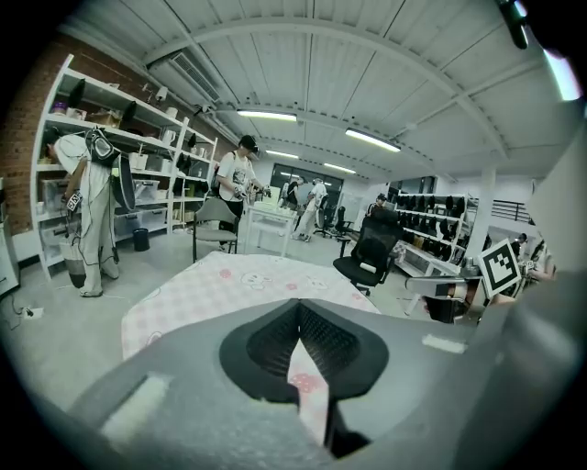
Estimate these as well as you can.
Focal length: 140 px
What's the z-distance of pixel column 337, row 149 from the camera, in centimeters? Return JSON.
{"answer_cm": 389.4}
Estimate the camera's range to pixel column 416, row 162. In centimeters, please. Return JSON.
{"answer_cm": 276.5}
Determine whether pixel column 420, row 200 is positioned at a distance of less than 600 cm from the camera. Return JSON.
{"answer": true}
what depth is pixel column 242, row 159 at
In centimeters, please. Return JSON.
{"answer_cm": 164.1}
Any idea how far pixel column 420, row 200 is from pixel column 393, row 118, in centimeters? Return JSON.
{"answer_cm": 182.5}
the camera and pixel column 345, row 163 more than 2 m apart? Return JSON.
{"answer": true}
